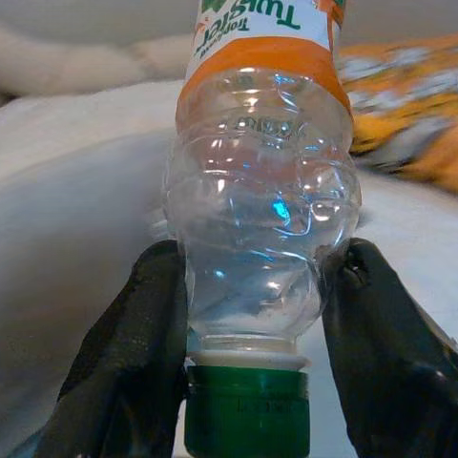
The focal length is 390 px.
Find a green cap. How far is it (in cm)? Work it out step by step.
Pixel: (246, 411)
Edge pixels: (185, 411), (309, 411)
Size in the image = 309 - 185 = 124 px
Physical size ~ 2.6 cm
Depth = focal length * physical size / size in the image = 390 * 2.6 / 124 = 8.2 cm
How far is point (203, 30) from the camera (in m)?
0.117
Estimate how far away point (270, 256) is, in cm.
8.3
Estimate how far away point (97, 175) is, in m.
0.281
